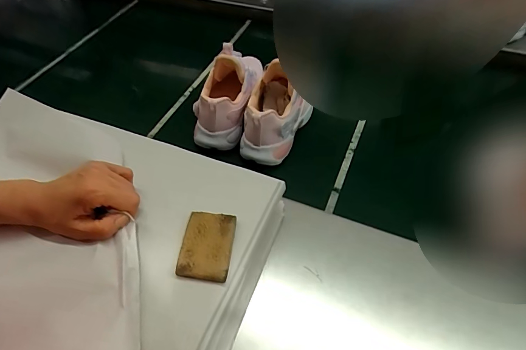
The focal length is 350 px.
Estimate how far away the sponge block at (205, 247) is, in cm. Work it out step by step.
Opposite edges: (211, 213), (200, 280)
Actual size: about 6.9 cm
Size in pixels = sqrt((211 - 200)^2 + (280 - 213)^2) = 68 px
Depth = focal length * actual size / size in pixels = 350 * 6.9 / 68 = 35.5 cm
